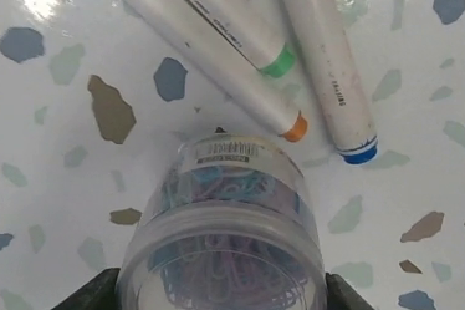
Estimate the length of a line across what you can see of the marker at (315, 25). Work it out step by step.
True size ≈ 1.5 cm
Edge pixels: (297, 32), (340, 18)
Size in pixels = √((340 − 297)² + (32 − 18)²) = 45 px
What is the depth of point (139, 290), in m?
0.131
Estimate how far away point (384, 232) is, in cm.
21.2
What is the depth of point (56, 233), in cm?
20.4
